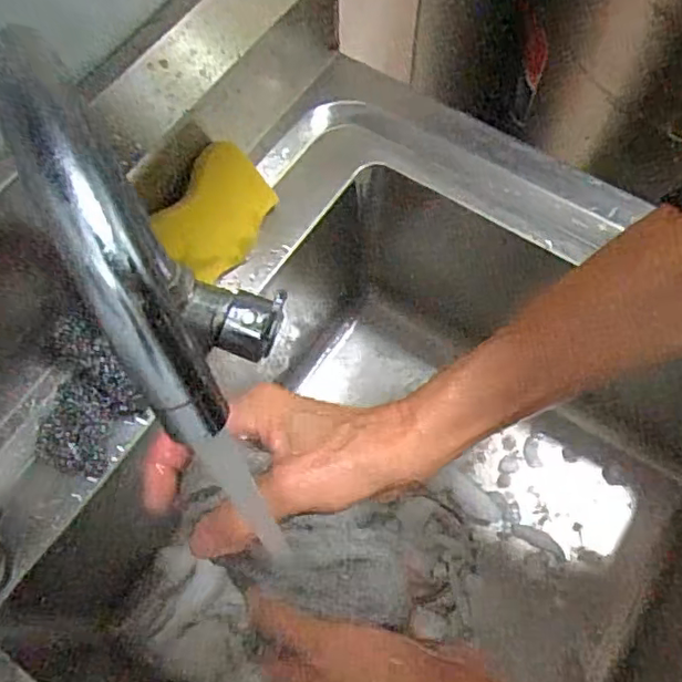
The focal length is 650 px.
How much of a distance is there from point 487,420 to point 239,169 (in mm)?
272

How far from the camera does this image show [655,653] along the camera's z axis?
0.572m

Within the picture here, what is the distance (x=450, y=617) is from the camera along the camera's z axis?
59.8 centimetres

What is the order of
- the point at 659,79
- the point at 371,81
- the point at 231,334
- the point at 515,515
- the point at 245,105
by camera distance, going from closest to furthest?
the point at 231,334 → the point at 245,105 → the point at 371,81 → the point at 515,515 → the point at 659,79

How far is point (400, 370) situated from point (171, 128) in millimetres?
354

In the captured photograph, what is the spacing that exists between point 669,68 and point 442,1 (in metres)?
0.258

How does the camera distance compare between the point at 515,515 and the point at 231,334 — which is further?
the point at 515,515

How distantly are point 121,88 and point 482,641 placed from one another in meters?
0.537

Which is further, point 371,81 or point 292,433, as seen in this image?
point 371,81

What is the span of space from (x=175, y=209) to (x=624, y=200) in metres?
0.340

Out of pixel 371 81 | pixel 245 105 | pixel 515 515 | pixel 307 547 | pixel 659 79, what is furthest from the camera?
pixel 659 79

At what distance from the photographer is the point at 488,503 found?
2.083ft

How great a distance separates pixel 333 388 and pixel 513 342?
36.6 centimetres

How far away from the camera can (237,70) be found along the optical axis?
18.67 inches

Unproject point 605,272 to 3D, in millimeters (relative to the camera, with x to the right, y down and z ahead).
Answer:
(133, -34, 328)

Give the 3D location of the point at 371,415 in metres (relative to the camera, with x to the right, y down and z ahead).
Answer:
(0.016, 0.040, 0.349)

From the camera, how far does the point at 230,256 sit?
498mm

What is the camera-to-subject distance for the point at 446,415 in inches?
13.27

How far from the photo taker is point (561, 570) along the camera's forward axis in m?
0.614

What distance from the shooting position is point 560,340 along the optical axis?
330mm

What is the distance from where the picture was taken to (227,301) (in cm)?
44.0

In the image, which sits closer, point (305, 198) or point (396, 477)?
point (396, 477)

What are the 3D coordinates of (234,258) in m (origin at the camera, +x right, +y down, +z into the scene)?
(-0.082, -0.063, 0.499)
